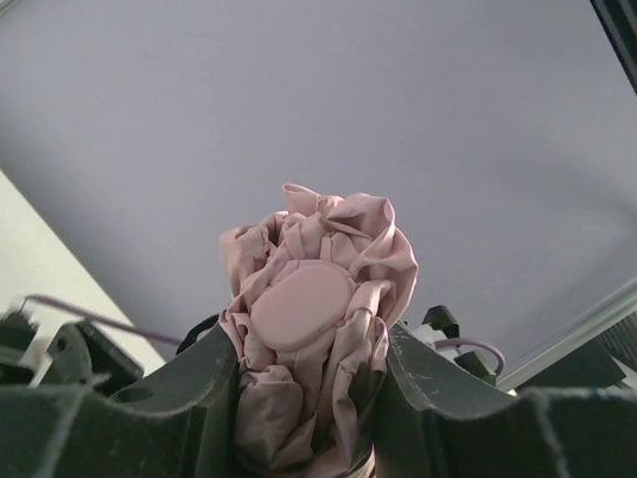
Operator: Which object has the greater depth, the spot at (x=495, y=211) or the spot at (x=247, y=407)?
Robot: the spot at (x=495, y=211)
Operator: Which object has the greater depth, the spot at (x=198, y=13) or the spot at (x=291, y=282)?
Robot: the spot at (x=198, y=13)
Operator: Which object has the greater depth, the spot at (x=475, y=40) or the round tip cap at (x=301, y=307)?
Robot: the spot at (x=475, y=40)
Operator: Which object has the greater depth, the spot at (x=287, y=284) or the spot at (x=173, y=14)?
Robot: the spot at (x=173, y=14)
